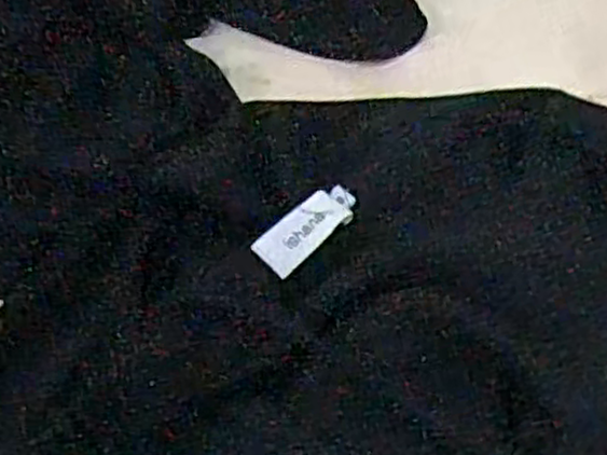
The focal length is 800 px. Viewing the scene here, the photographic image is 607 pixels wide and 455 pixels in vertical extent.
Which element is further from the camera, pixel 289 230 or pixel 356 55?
pixel 356 55

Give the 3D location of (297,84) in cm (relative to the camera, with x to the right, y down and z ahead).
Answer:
(-0.4, -8.2, 46.0)

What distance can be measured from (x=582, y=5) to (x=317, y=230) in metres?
0.264

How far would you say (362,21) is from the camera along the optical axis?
0.487 m

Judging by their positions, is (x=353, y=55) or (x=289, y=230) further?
(x=353, y=55)

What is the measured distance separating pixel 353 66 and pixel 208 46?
8.7 centimetres

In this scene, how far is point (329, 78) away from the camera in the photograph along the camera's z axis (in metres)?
0.463

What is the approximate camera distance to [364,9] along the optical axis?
488mm

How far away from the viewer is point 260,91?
1.496 feet

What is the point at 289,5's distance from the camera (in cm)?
49.1

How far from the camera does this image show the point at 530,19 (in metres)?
0.486

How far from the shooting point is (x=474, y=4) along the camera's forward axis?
0.503 m

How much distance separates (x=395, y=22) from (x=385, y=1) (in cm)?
1.6

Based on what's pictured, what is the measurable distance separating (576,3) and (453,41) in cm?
8.6

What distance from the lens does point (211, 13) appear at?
0.488 metres

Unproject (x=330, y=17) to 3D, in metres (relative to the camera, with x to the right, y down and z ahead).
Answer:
(0.016, -0.128, 0.488)

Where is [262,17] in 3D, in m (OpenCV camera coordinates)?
(-0.025, -0.128, 0.489)

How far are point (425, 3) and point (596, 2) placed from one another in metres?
0.105

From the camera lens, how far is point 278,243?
1.106ft

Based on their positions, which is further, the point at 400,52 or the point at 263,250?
the point at 400,52
